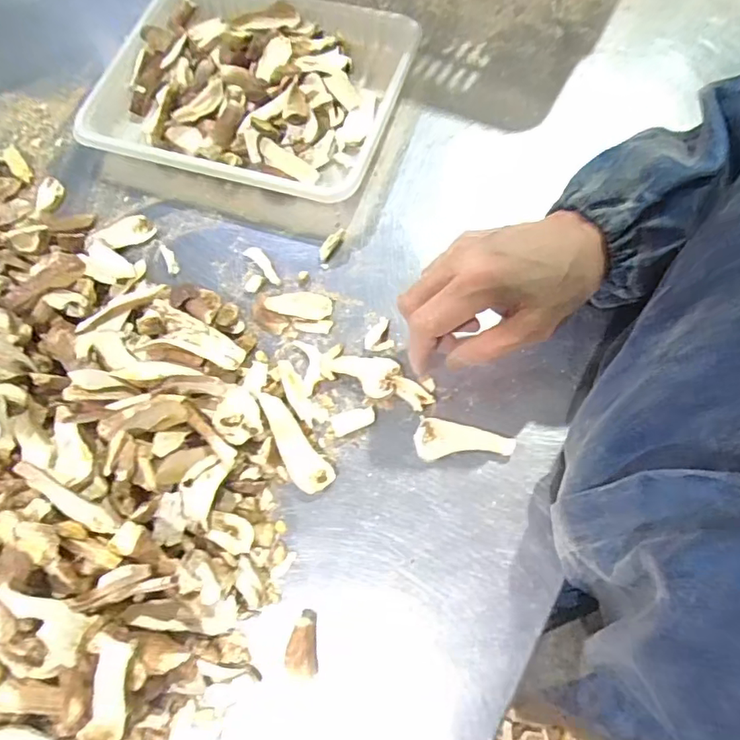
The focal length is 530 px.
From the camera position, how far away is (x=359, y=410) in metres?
0.379

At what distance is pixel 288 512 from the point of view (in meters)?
0.363

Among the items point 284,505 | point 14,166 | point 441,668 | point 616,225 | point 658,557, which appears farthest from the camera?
point 14,166

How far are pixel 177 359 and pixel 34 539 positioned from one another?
142 mm

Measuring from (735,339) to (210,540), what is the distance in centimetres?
29.9

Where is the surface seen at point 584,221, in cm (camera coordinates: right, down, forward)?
(12.2, -8.4, 29.6)

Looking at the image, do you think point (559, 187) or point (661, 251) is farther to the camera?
point (559, 187)

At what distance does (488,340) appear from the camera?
30.9cm

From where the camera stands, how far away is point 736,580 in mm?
182

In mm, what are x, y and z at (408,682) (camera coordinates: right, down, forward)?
(24, 191, 326)

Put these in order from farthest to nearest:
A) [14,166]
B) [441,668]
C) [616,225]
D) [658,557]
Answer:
[14,166], [441,668], [616,225], [658,557]

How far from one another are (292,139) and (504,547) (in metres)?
0.353

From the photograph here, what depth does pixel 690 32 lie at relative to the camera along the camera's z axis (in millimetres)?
456

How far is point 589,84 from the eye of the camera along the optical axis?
46.1 centimetres

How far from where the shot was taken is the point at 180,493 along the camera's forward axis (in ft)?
1.063

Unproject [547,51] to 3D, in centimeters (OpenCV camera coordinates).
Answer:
(15.9, -28.5, 46.6)

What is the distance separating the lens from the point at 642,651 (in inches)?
8.52

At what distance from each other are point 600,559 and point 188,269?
362 millimetres

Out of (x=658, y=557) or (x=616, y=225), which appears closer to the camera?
(x=658, y=557)

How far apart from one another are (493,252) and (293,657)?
26.5 centimetres

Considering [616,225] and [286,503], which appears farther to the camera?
[286,503]

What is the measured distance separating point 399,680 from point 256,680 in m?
0.087

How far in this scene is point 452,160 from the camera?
1.497 feet
